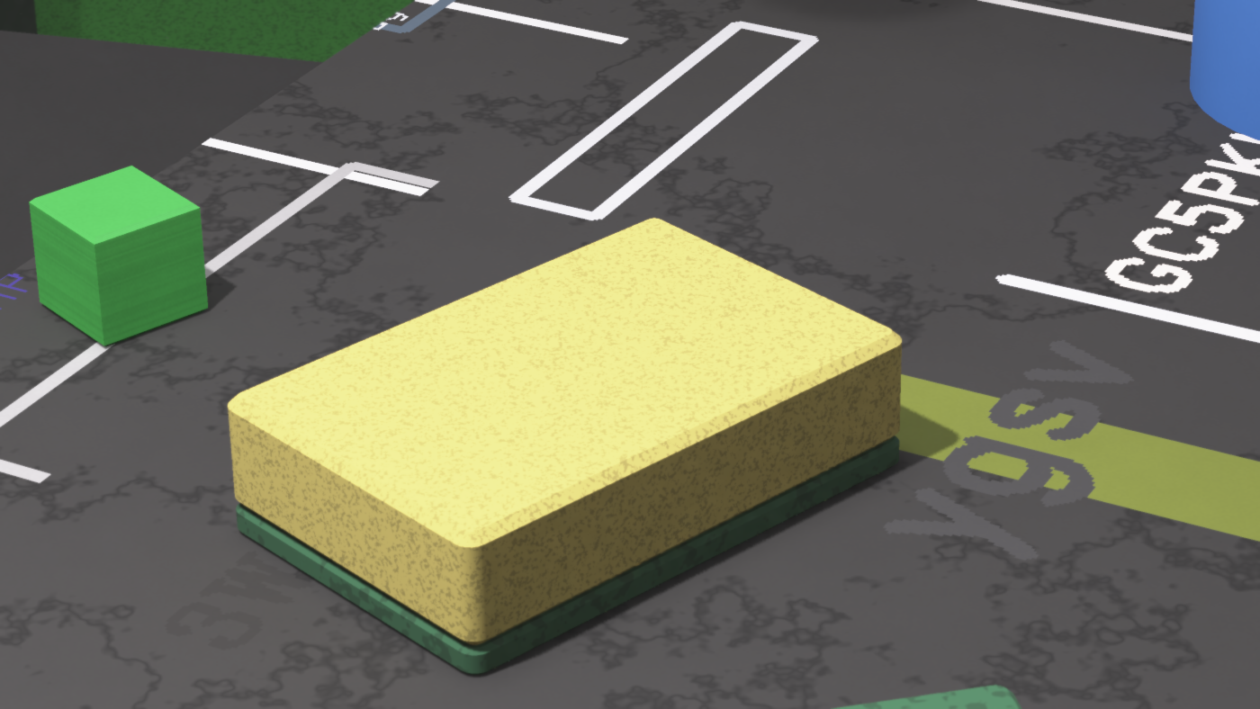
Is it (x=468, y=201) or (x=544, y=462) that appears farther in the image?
(x=468, y=201)

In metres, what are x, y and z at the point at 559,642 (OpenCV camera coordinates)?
(-0.013, 0.054, 0.671)

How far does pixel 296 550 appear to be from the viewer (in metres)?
0.692

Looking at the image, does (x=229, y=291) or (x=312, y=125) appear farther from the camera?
(x=312, y=125)

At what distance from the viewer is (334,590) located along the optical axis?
688 millimetres

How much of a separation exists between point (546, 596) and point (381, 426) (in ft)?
0.157

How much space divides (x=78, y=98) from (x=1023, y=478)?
0.290m

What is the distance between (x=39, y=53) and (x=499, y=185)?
0.483 feet

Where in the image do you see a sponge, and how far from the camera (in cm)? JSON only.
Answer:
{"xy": [563, 440], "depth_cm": 67.7}

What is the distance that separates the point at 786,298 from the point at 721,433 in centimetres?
5.2

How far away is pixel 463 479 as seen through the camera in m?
0.665

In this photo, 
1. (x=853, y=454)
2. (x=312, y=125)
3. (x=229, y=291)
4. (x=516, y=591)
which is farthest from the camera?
(x=312, y=125)

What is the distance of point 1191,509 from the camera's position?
71.0cm

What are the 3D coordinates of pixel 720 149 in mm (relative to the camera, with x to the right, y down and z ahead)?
(22, -49, 857)

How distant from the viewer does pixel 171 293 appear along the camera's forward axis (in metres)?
0.780

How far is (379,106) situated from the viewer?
882 mm

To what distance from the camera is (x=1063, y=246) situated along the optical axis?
810 millimetres

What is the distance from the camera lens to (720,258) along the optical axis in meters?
0.741
